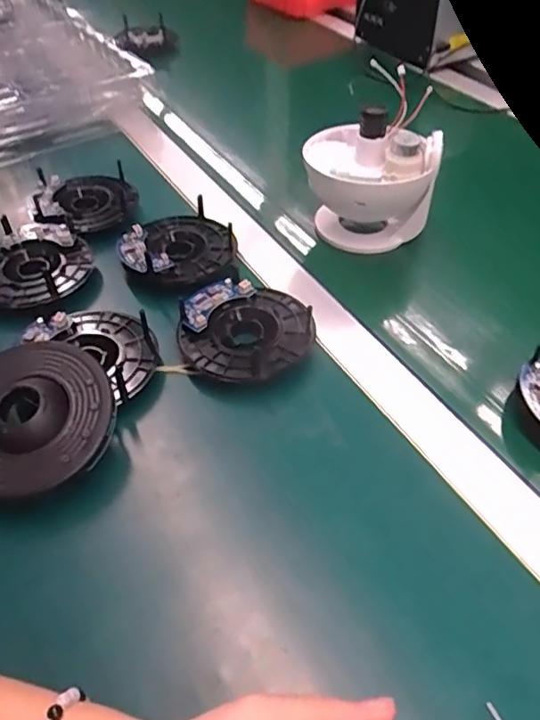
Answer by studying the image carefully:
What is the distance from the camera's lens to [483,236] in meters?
1.01

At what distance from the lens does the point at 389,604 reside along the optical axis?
330 millimetres

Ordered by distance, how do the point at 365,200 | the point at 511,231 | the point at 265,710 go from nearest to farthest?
the point at 265,710, the point at 365,200, the point at 511,231

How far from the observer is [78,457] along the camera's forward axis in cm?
34.0

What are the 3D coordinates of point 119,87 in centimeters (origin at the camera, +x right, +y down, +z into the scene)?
(-18.7, -33.9, 71.7)

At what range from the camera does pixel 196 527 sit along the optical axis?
13.68 inches

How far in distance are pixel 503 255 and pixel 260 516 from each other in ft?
2.78

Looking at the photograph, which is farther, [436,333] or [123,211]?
[123,211]

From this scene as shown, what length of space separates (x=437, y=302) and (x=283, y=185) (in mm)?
674

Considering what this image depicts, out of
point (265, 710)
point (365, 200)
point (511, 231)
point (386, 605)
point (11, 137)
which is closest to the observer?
point (265, 710)

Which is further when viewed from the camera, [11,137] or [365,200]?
[11,137]

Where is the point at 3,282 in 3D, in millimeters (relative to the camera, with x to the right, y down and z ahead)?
(-223, -64, 480)

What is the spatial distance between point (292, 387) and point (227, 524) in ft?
0.34

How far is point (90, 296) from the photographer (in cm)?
49.0

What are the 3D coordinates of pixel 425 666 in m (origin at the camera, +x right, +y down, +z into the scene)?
(0.083, 0.162, 0.305)

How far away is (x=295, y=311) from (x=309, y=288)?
169 mm

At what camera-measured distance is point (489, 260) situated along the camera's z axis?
1.03 metres

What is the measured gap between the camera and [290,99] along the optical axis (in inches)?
51.58

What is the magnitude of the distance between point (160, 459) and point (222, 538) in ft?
0.22

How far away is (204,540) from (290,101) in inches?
46.93

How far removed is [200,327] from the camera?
1.398 ft

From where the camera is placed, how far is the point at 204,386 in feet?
1.35

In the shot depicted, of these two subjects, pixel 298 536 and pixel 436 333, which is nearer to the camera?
pixel 298 536
